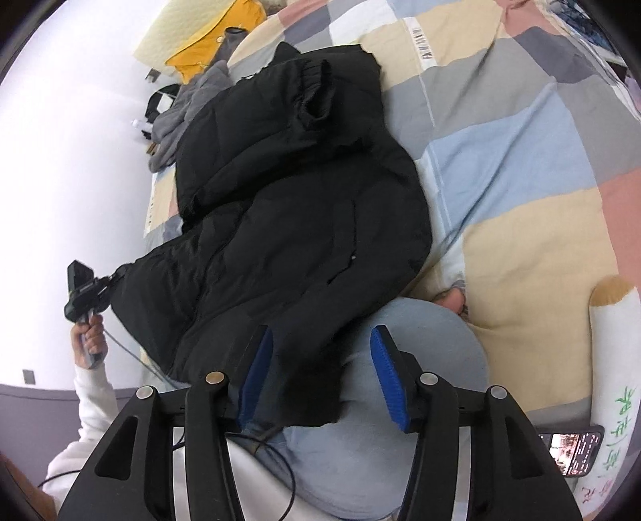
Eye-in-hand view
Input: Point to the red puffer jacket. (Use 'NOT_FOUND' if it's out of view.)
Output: NOT_FOUND
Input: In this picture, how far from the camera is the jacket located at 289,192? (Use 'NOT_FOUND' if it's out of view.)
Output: 32.0 cm
